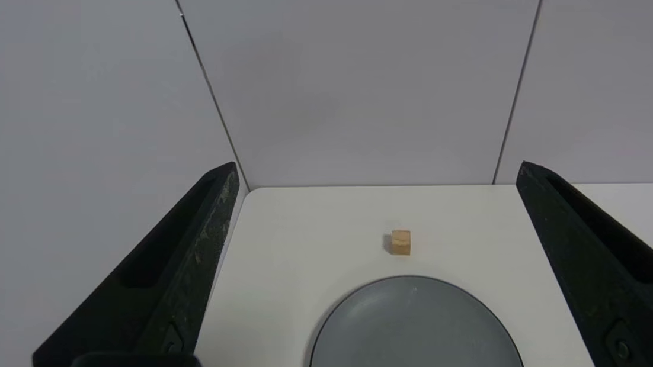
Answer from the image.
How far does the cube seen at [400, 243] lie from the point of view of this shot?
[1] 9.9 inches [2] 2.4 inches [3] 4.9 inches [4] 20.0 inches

[4]

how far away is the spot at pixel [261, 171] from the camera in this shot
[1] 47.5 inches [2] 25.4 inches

[2]

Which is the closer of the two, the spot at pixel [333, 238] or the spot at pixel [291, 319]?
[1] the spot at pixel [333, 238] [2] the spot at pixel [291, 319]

[2]

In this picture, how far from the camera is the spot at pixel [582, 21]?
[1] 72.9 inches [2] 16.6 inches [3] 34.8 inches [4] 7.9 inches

[2]

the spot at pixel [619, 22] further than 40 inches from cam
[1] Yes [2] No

[2]

